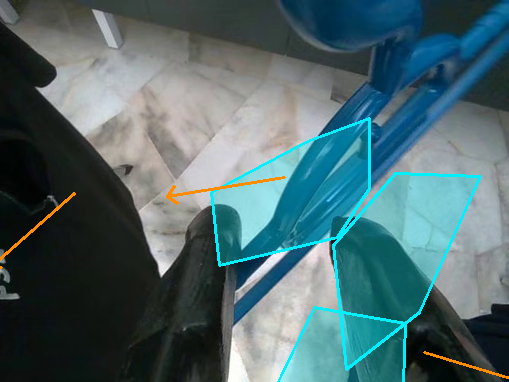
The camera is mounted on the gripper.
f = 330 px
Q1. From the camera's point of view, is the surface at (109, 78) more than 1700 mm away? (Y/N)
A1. N

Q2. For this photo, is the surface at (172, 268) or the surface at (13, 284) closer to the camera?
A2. the surface at (172, 268)

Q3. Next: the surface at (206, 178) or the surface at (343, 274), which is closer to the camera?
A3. the surface at (343, 274)

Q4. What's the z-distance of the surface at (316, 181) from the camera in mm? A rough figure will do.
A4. 91 mm

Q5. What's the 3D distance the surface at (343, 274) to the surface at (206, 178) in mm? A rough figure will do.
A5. 870 mm

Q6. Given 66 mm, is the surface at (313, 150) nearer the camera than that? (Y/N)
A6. N

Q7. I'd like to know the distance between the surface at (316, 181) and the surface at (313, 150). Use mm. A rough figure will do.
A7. 9 mm

